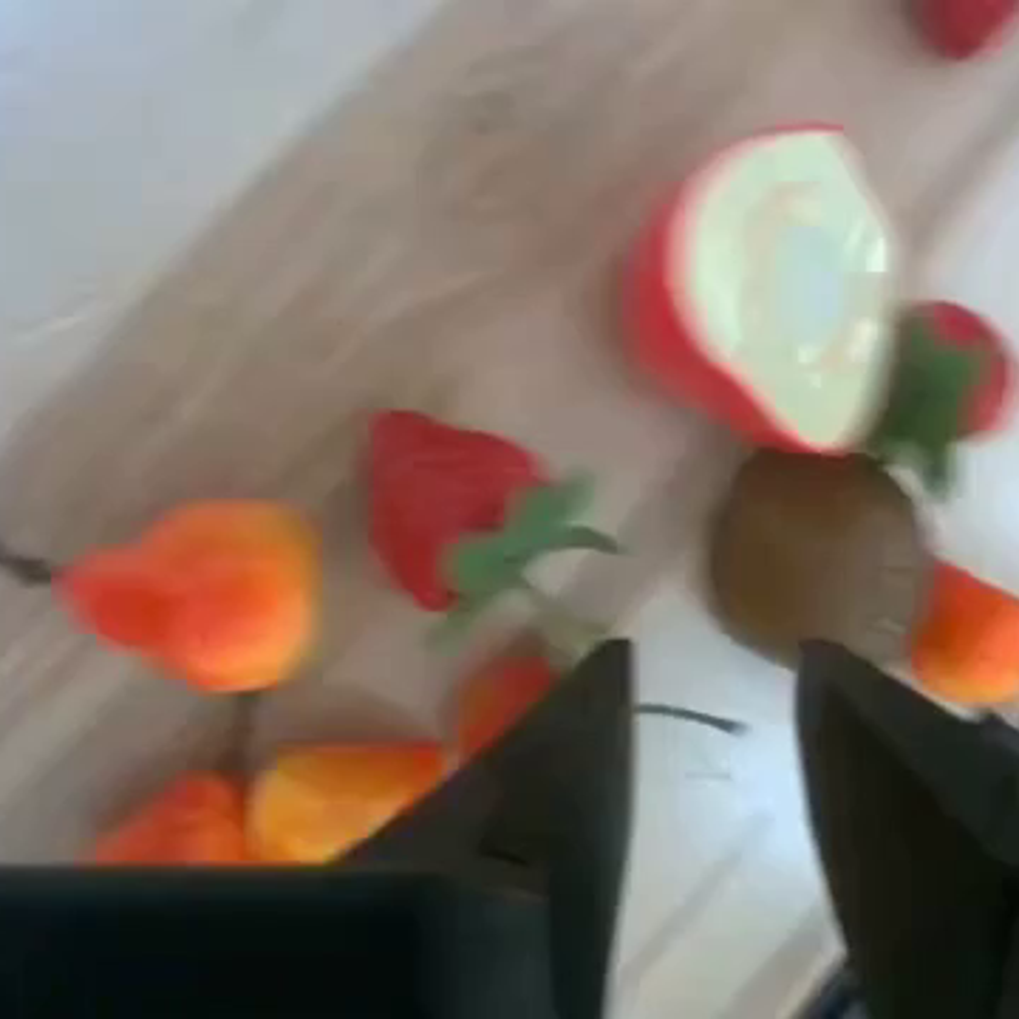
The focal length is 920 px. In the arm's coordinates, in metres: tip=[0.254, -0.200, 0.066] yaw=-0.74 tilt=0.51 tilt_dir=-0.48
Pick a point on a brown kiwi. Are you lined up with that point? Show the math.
Brown kiwi: pixel (819, 550)
Going straight down, the gripper lands at: (513, 543)
Error right in the picture: about 0.051 m
Error up in the picture: about -0.001 m
Picture right, in the arm's axes = (cos(yaw), sin(yaw)) = (cos(-0.74), sin(-0.74)) = (0.738, -0.674)
Picture up, in the arm's axes = (-sin(yaw), cos(yaw)) = (0.674, 0.738)
Move = error right * picture right + error up * picture up = 0.051 * (0.738, -0.674) + (-0.001) * (0.674, 0.738) = (0.037, -0.035) m
Goal = tip + move = (0.254, -0.200) + (0.037, -0.035) = (0.291, -0.235) m
Length of the move = sqrt(0.037^2 + (-0.035)^2) = 0.051 m
Lined up (within 0.02 m)? 0.051 >= 0.02, so no
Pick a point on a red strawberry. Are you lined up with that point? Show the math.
Red strawberry: pixel (448, 476)
Going straight down, the gripper lands at: (513, 543)
Error right in the picture: about -0.018 m
Error up in the picture: about 0.019 m
Picture right, in the arm's axes = (cos(yaw), sin(yaw)) = (cos(-0.74), sin(-0.74)) = (0.738, -0.674)
Picture up, in the arm's axes = (-sin(yaw), cos(yaw)) = (0.674, 0.738)
Move = error right * picture right + error up * picture up = -0.018 * (0.738, -0.674) + 0.019 * (0.674, 0.738) = (0.000, 0.026) m
Goal = tip + move = (0.254, -0.200) + (0.000, 0.026) = (0.254, -0.174) m
Length of the move = sqrt(0.000^2 + 0.026^2) = 0.026 m
Lined up (within 0.02 m)? 0.026 >= 0.02, so no
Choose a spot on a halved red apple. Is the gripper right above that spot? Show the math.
Halved red apple: pixel (757, 298)
Going straight down, the gripper lands at: (513, 543)
Error right in the picture: about 0.032 m
Error up in the picture: about 0.045 m
Picture right, in the arm's axes = (cos(yaw), sin(yaw)) = (cos(-0.74), sin(-0.74)) = (0.738, -0.674)
Picture up, in the arm's axes = (-sin(yaw), cos(yaw)) = (0.674, 0.738)
Move = error right * picture right + error up * picture up = 0.032 * (0.738, -0.674) + 0.045 * (0.674, 0.738) = (0.054, 0.012) m
Goal = tip + move = (0.254, -0.200) + (0.054, 0.012) = (0.308, -0.188) m
Length of the move = sqrt(0.054^2 + 0.012^2) = 0.055 m
Lined up (within 0.02 m)? 0.055 >= 0.02, so no
